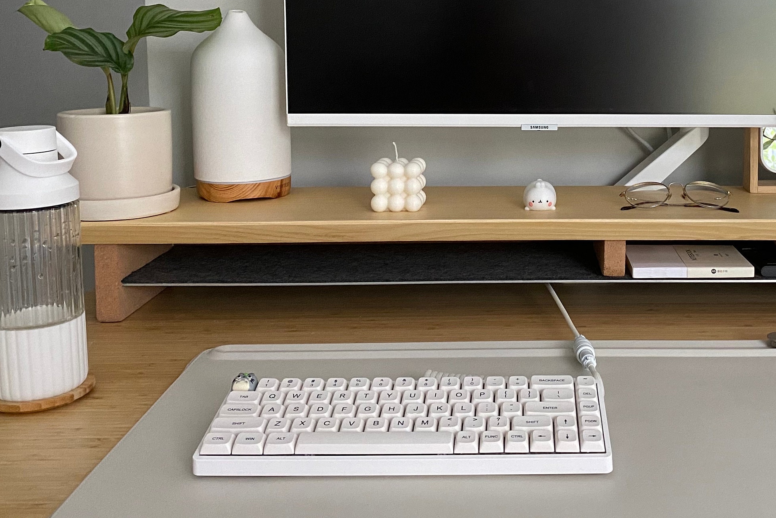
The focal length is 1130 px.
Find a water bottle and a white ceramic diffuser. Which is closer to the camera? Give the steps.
Water bottle: pixel (33, 266), depth: about 97.1 cm
White ceramic diffuser: pixel (239, 114), depth: about 126.1 cm
Comparison: 97.1 < 126.1
Answer: water bottle
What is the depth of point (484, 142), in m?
1.441
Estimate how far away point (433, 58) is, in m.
1.276
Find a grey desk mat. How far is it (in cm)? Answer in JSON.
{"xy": [663, 455], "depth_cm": 87.2}
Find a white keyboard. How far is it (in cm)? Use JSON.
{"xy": [408, 426], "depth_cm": 87.9}
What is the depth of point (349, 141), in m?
1.438
